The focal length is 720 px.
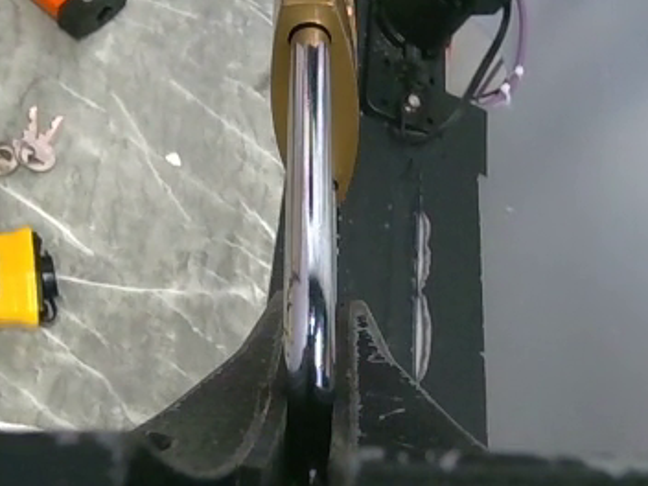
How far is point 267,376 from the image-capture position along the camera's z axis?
0.101 m

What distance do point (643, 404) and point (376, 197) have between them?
259mm

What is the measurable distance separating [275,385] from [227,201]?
1.176 feet

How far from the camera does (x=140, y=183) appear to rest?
42.8 cm

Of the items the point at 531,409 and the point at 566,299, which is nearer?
the point at 531,409

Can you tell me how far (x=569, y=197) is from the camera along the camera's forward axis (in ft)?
1.941

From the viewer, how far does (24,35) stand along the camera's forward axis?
0.433m

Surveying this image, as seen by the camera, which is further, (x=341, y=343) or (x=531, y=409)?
(x=531, y=409)

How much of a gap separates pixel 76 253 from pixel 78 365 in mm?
61

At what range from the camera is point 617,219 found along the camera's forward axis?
0.610 m

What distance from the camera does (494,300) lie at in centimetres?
50.8

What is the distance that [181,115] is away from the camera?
460mm

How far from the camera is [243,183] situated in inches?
18.11

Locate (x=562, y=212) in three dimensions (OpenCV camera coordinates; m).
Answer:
(0.195, -0.025, 0.580)

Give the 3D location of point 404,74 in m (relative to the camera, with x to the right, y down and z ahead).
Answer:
(0.062, -0.129, 0.547)

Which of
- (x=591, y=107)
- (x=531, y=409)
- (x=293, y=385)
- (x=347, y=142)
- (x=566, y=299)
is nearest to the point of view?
(x=293, y=385)

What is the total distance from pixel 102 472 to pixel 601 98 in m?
0.711

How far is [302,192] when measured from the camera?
0.112 meters

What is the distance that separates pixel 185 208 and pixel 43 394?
0.132m

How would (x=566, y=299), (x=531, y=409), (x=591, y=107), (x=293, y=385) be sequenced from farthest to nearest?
(x=591, y=107)
(x=566, y=299)
(x=531, y=409)
(x=293, y=385)

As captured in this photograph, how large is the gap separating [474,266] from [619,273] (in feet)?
0.508

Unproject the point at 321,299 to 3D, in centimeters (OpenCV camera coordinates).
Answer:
(0.0, 0.8, 10.5)

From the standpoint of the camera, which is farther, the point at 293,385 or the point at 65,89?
the point at 65,89
